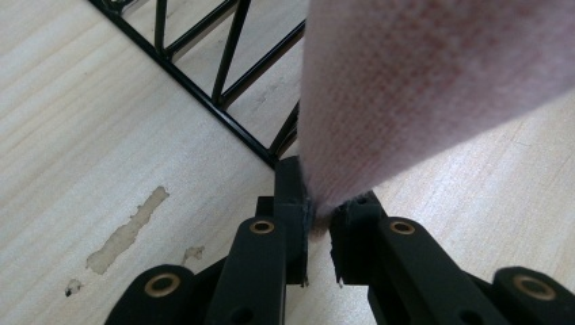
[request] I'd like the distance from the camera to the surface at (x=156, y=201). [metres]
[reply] Its depth is about 0.117 metres.
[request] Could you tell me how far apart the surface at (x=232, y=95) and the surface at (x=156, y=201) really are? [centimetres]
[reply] About 5.3 centimetres apart.
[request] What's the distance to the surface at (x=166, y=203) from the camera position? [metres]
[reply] 0.117 metres, roughly.
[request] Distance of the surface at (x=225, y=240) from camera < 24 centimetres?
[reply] Yes
